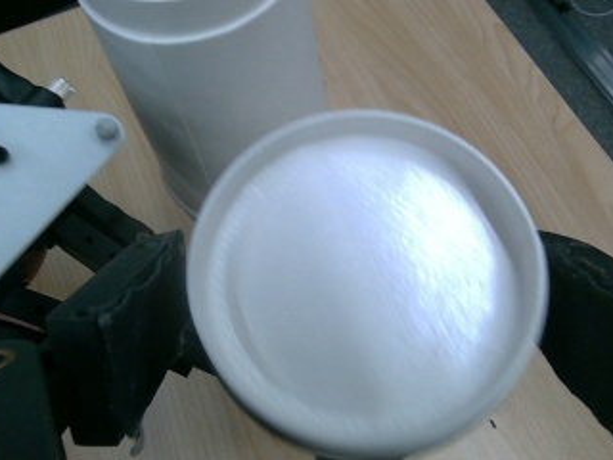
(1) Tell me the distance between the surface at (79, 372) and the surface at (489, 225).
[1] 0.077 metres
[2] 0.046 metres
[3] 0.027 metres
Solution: 1
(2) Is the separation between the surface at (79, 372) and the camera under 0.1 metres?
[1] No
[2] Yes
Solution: 2
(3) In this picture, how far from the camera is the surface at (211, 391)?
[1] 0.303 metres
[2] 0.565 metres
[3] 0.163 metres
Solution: 1
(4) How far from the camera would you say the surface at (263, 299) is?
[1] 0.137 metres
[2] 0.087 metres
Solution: 2
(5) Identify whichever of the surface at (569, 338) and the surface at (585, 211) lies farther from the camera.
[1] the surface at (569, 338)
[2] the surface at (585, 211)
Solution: 2
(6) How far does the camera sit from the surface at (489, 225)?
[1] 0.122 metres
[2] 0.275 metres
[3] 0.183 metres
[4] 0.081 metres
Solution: 4
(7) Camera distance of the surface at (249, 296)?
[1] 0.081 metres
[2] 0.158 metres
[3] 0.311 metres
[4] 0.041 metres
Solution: 1
